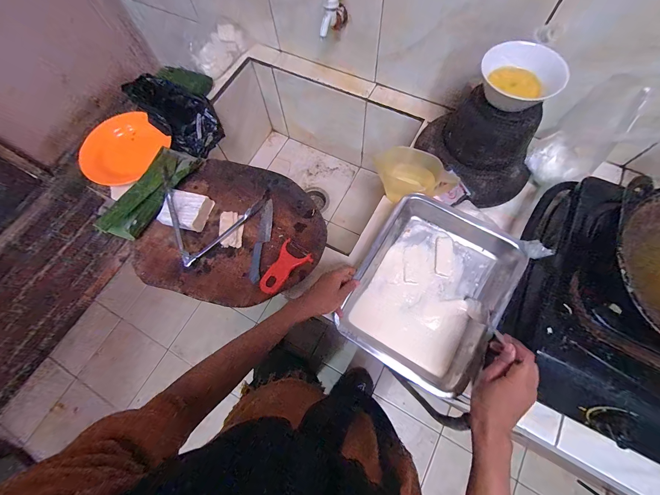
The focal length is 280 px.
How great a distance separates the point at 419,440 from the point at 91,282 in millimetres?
1571

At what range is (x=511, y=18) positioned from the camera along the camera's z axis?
489mm

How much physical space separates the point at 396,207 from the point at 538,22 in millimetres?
381

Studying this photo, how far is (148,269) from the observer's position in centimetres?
55.9

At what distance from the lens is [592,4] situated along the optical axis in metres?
0.420

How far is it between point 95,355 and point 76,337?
0.117 metres

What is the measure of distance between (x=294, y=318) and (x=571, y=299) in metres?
0.409

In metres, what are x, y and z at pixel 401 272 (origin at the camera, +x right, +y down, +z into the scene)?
(0.136, 0.049, 0.537)

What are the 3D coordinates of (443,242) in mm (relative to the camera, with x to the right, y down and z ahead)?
(220, -10, 544)

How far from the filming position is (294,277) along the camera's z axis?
0.546m

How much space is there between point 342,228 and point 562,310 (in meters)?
0.607

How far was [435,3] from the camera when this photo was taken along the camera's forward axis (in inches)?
21.28

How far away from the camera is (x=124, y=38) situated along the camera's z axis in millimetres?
1086

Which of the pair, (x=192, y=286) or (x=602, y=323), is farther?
(x=192, y=286)

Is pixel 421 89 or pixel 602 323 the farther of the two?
pixel 421 89

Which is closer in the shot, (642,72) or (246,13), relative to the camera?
(642,72)

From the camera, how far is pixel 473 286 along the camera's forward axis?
52.0cm

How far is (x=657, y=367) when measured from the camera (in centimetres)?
38.1

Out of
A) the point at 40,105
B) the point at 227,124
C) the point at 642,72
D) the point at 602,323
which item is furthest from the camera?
the point at 40,105

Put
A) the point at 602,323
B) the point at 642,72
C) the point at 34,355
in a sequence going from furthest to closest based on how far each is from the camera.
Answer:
1. the point at 34,355
2. the point at 642,72
3. the point at 602,323

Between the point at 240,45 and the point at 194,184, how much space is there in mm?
471

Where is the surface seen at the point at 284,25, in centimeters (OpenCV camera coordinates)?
(-11.6, -57.3, 72.4)

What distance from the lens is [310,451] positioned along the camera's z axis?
44.4cm
